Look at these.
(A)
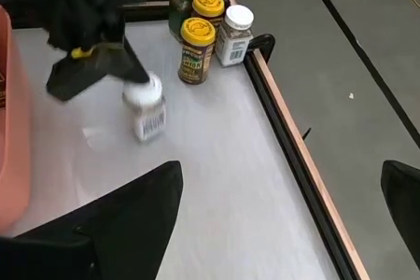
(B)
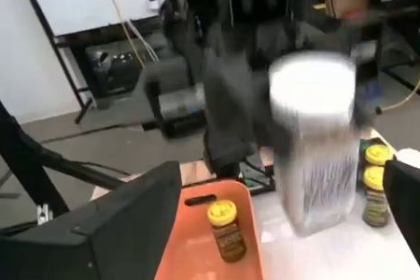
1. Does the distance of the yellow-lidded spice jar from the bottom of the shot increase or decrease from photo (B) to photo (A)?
increase
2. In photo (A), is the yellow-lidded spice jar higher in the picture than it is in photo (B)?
yes
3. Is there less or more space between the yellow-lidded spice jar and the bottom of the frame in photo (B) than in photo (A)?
less
